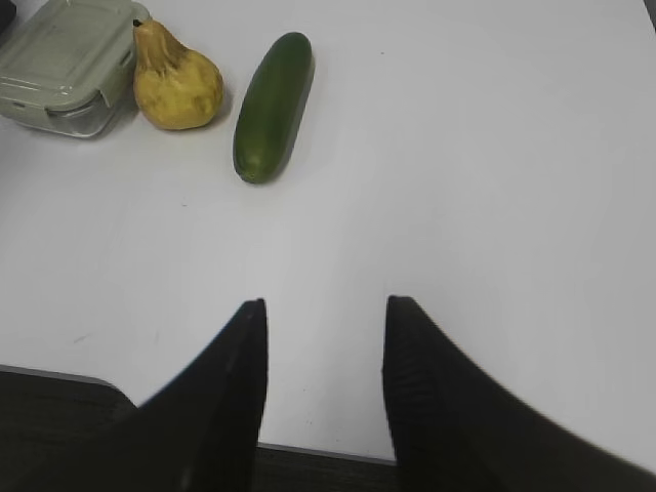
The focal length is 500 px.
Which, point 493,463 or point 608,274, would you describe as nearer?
point 493,463

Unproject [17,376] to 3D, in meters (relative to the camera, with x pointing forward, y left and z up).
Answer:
(0.332, 0.205, -0.098)

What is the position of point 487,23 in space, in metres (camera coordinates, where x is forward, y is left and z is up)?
(0.542, -0.168, 0.219)

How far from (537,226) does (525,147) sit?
8.3cm

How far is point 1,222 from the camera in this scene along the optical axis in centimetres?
39.8

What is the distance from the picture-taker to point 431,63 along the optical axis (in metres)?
0.51

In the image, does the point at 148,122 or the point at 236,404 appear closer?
the point at 236,404

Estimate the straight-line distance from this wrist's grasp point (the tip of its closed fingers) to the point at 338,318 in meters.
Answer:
0.24

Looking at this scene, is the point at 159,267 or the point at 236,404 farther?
the point at 159,267

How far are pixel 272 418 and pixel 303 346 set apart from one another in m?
0.05

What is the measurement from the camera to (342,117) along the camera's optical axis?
46.3 centimetres

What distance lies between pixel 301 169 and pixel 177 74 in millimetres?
125

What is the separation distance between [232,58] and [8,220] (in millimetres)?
251

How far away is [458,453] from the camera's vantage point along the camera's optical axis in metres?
0.06

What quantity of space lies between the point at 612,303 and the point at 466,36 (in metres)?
0.31

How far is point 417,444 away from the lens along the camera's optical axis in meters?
0.09

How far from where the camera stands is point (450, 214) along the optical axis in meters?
0.40

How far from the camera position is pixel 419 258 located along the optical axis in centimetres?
37.9

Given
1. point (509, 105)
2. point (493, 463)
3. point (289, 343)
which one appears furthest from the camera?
point (509, 105)

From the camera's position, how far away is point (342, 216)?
1.317 ft

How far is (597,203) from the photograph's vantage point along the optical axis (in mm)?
407

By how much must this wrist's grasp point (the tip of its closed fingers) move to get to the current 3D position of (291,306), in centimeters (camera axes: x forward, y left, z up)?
(23.7, 2.6, -3.1)

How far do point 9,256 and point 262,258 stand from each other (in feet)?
0.62

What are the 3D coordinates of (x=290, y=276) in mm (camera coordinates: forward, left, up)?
(372, 29, -36)

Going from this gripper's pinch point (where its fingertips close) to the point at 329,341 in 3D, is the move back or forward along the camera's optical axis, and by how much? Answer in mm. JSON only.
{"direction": "forward", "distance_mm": 222}

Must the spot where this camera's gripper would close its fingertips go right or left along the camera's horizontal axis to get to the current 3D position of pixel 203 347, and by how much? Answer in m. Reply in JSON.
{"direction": "left", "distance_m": 0.085}

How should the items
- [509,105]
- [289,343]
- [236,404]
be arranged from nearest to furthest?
1. [236,404]
2. [289,343]
3. [509,105]
